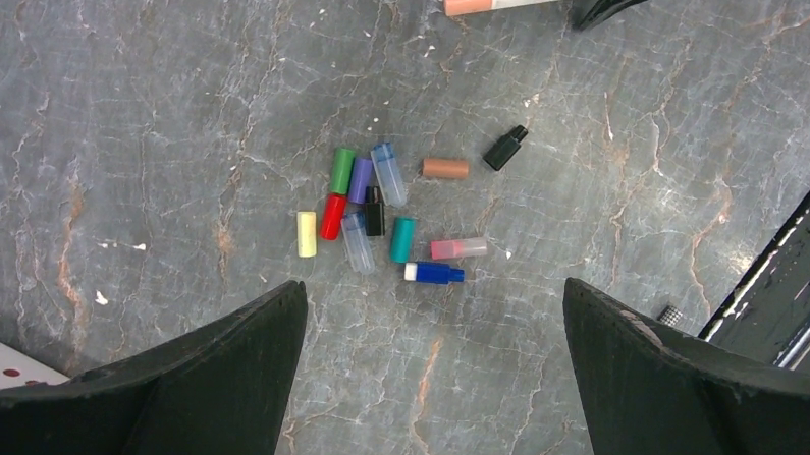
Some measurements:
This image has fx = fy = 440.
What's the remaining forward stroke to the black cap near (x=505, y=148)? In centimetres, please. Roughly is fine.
Around 15 centimetres to go.
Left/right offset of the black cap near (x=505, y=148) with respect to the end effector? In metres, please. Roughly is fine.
Roughly 0.05 metres right.
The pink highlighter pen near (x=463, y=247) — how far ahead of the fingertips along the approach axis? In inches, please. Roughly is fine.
4 inches along the approach axis.
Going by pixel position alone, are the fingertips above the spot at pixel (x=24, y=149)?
No.
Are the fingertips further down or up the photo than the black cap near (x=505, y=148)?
In the photo, the fingertips appear further down.
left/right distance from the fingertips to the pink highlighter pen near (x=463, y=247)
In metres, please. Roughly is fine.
I'd say 0.02 metres right.
